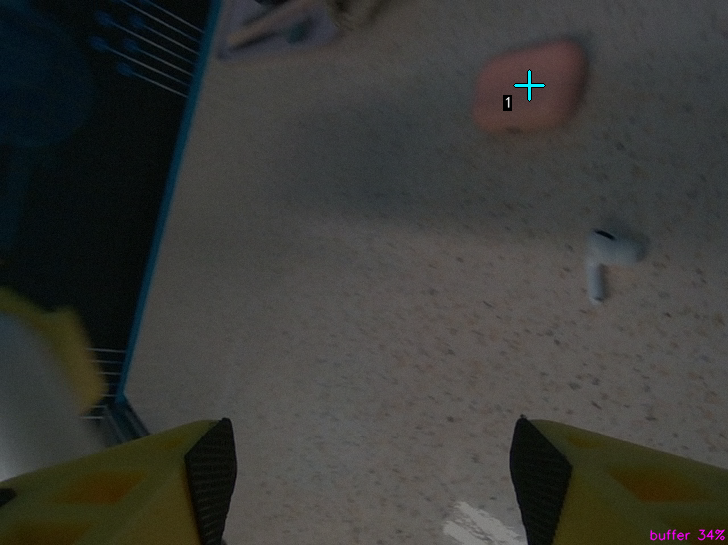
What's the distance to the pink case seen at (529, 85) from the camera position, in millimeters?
225
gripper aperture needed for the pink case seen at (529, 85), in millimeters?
57
